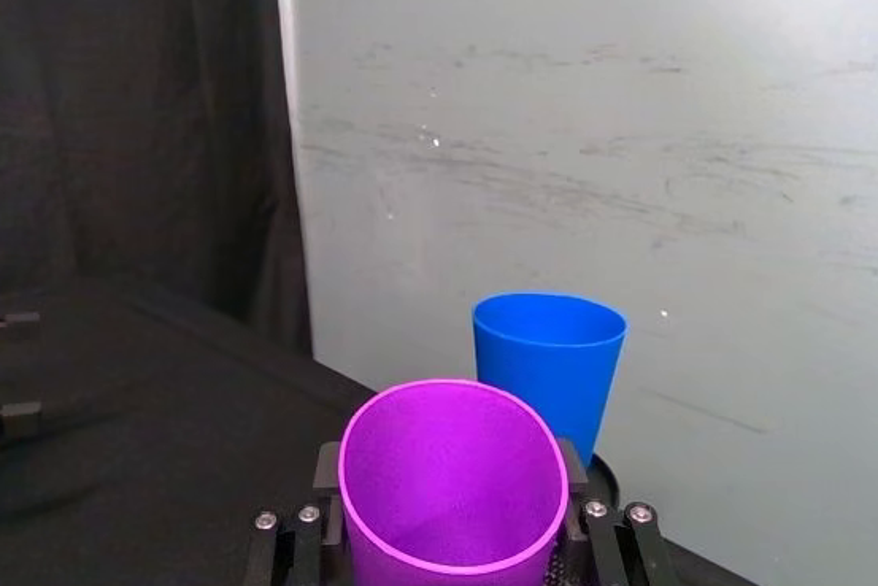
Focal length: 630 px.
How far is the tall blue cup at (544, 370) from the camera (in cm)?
24.8
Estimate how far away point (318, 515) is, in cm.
14.1
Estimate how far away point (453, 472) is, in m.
0.169
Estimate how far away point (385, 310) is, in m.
0.954
